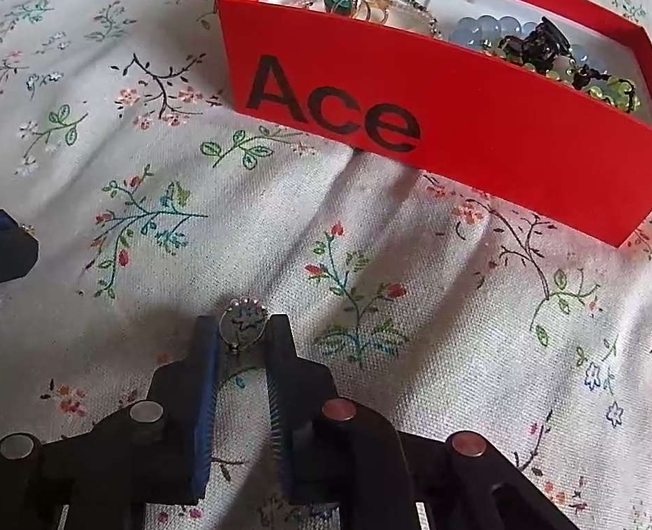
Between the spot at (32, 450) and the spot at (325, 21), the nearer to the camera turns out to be the spot at (32, 450).
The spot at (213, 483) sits 4 inches from the camera.
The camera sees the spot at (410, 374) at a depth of 5 inches.
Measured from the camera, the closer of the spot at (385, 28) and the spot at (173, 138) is the spot at (385, 28).
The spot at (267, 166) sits 6 inches from the camera.
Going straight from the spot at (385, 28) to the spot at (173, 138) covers 4 inches.
